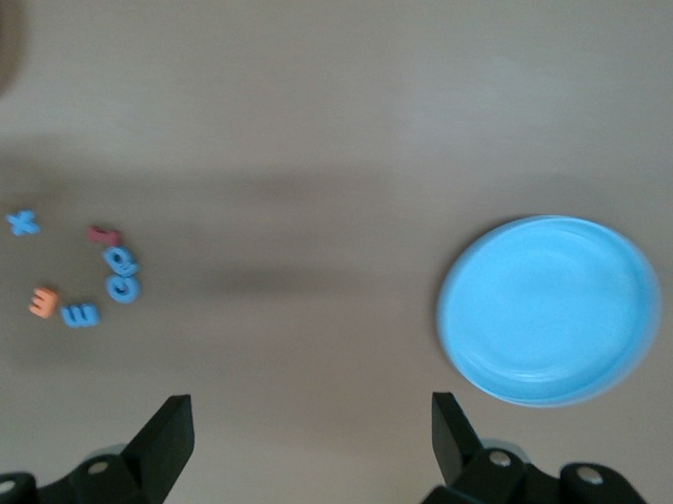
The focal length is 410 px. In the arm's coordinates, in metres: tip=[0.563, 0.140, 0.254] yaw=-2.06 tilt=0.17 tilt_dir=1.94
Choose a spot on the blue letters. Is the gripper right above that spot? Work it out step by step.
Blue letters: pixel (123, 271)
Spot straight below the gripper: (353, 251)
Offset right in the picture ≈ -0.247 m
Offset up in the picture ≈ -0.023 m
Picture right, in the arm's axes = (cos(yaw), sin(yaw)) = (cos(-2.06), sin(-2.06)) = (-0.470, -0.883)
Picture up, in the arm's axes = (-sin(yaw), cos(yaw)) = (0.883, -0.470)
Move = offset right * picture right + offset up * picture up = -0.247 * (-0.470, -0.883) + (-0.023) * (0.883, -0.470) = (0.096, 0.229) m
New position = tip + move = (0.563, 0.140) + (0.096, 0.229) = (0.659, 0.369) m
Length of the move = sqrt(0.096^2 + 0.229^2) = 0.248 m
Lined up (within 0.02 m)? 0.248 >= 0.02, so no
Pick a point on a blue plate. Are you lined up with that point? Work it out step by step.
Blue plate: pixel (547, 312)
Spot straight below the gripper: (353, 251)
Offset right in the picture ≈ 0.195 m
Offset up in the picture ≈ -0.060 m
Picture right, in the arm's axes = (cos(yaw), sin(yaw)) = (cos(-2.06), sin(-2.06)) = (-0.470, -0.883)
Picture up, in the arm's axes = (-sin(yaw), cos(yaw)) = (0.883, -0.470)
Move = offset right * picture right + offset up * picture up = 0.195 * (-0.470, -0.883) + (-0.060) * (0.883, -0.470) = (-0.145, -0.144) m
New position = tip + move = (0.563, 0.140) + (-0.145, -0.144) = (0.418, -0.004) m
Length of the move = sqrt((-0.145)^2 + (-0.144)^2) = 0.204 m
Lined up (within 0.02 m)? 0.204 >= 0.02, so no
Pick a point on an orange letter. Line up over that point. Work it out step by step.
Orange letter: pixel (43, 300)
Spot straight below the gripper: (353, 251)
Offset right in the picture ≈ -0.348 m
Offset up in the picture ≈ -0.059 m
Picture right, in the arm's axes = (cos(yaw), sin(yaw)) = (cos(-2.06), sin(-2.06)) = (-0.470, -0.883)
Picture up, in the arm's axes = (-sin(yaw), cos(yaw)) = (0.883, -0.470)
Move = offset right * picture right + offset up * picture up = -0.348 * (-0.470, -0.883) + (-0.059) * (0.883, -0.470) = (0.111, 0.335) m
New position = tip + move = (0.563, 0.140) + (0.111, 0.335) = (0.674, 0.475) m
Length of the move = sqrt(0.111^2 + 0.335^2) = 0.353 m
Lined up already (within 0.02 m)? 0.353 >= 0.02, so no
